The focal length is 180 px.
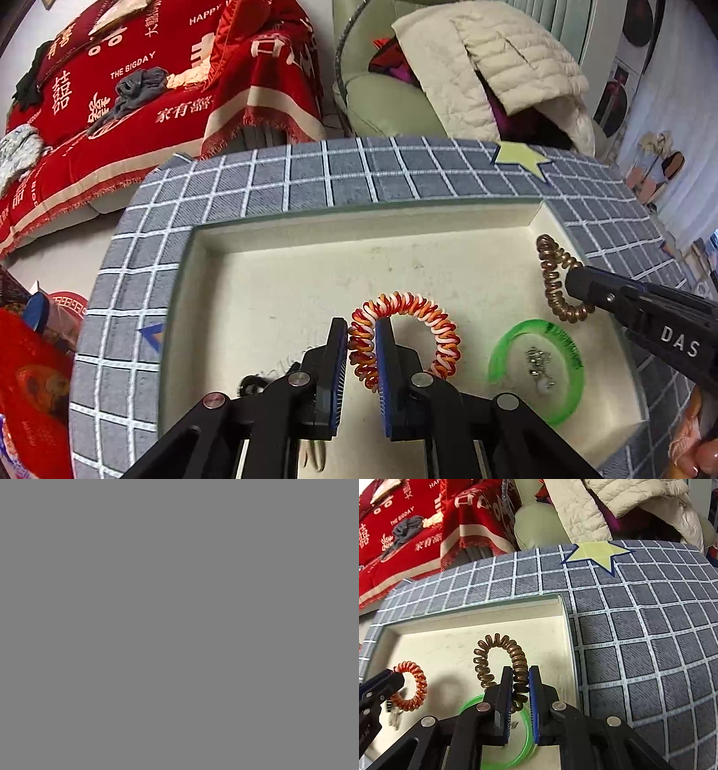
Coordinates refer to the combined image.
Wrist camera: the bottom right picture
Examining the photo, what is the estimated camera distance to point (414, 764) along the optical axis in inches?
1.32

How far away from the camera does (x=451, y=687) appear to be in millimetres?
176

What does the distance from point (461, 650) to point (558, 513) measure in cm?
47.8

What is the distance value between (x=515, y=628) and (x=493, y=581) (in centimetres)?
10.5

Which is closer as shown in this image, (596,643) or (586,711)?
(586,711)

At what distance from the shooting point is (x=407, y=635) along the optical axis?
237mm

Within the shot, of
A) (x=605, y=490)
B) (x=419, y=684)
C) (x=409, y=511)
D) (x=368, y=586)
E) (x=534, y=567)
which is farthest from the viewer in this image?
(x=409, y=511)

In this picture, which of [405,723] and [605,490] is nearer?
[405,723]

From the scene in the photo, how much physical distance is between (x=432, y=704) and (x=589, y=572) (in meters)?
0.269

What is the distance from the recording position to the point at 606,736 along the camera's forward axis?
0.057 meters

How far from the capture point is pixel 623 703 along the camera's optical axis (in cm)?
14.1

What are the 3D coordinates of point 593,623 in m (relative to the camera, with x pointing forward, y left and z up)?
(0.197, -0.063, 0.001)

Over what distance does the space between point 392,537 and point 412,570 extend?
2.559 ft

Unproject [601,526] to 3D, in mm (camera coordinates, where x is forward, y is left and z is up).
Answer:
(406, -173, 258)

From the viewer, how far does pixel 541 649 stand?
18.9cm

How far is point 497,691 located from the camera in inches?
3.54

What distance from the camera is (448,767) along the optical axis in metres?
0.036

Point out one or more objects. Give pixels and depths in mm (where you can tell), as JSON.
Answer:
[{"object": "bronze spiral bracelet", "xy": [491, 649]}, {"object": "yellow star", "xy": [597, 553], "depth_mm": 268}, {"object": "grey checked cloth", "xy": [655, 632], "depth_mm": 175}]
